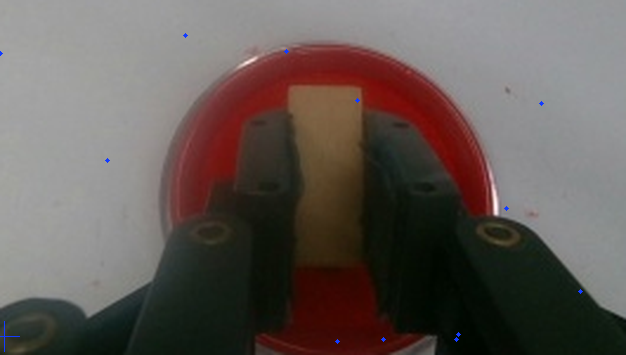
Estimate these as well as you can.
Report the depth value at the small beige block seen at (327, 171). From the lens, the small beige block seen at (327, 171) is about 0.099 m away.
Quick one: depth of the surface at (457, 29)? Seen from the camera, the surface at (457, 29) lies at a depth of 0.152 m.
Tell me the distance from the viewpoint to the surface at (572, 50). The depth of the surface at (572, 50) is 0.154 m.
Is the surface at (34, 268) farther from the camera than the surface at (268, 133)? yes
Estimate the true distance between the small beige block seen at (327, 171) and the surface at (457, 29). The estimated distance from the surface at (457, 29) to the small beige block seen at (327, 171) is 0.079 m.
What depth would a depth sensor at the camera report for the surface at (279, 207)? The distance from the camera to the surface at (279, 207) is 0.079 m.
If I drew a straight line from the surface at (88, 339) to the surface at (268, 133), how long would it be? From the surface at (88, 339) to the surface at (268, 133) it is 0.047 m.
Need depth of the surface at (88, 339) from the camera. Along the camera's viewing axis, the surface at (88, 339) is 0.063 m out.
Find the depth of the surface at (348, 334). Measured from the camera, the surface at (348, 334) is 0.112 m away.
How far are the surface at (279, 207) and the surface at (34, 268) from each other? The Euclidean distance from the surface at (279, 207) to the surface at (34, 268) measures 0.080 m.
